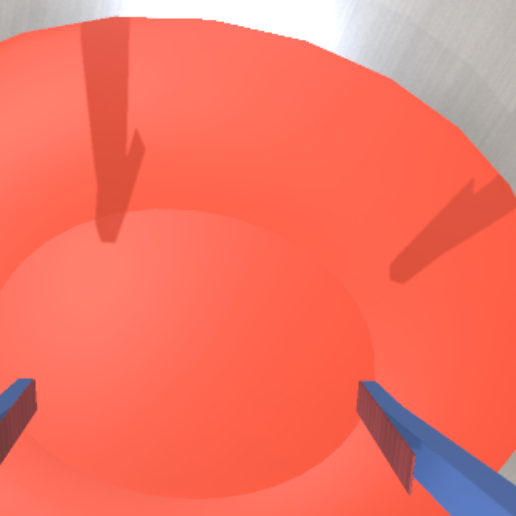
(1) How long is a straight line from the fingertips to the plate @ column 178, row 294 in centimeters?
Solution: 4.5
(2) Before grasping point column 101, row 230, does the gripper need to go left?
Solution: Yes
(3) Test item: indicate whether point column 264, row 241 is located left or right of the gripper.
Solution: right
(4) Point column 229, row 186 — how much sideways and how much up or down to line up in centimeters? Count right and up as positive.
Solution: (1.0, 6.0)
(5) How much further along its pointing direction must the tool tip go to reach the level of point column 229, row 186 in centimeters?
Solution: 2.0
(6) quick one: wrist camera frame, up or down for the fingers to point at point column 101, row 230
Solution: up
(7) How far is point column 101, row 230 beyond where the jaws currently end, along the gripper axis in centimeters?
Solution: 3.2
